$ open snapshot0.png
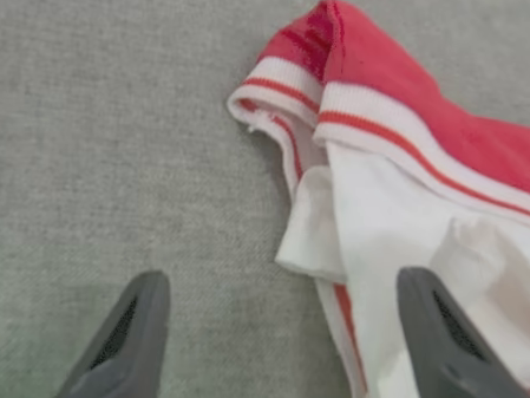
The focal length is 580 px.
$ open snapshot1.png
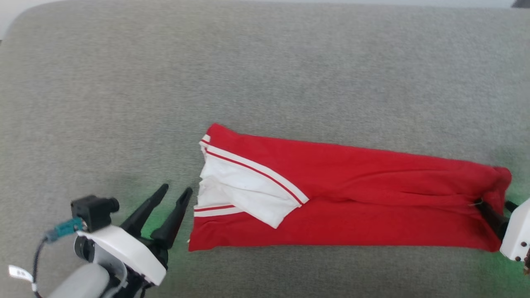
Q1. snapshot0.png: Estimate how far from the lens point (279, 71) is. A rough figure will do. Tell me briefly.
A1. The depth is 178 mm.

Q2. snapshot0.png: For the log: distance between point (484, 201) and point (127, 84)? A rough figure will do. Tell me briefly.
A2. 112 mm

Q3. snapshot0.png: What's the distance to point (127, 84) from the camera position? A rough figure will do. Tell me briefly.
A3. Approximately 170 mm.

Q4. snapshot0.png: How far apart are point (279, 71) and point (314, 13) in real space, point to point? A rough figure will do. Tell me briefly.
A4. My estimate is 24 mm.

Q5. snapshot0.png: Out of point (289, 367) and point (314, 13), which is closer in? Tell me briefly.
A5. Point (289, 367).

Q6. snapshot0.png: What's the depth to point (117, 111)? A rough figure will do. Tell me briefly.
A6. Somewhere near 163 mm.

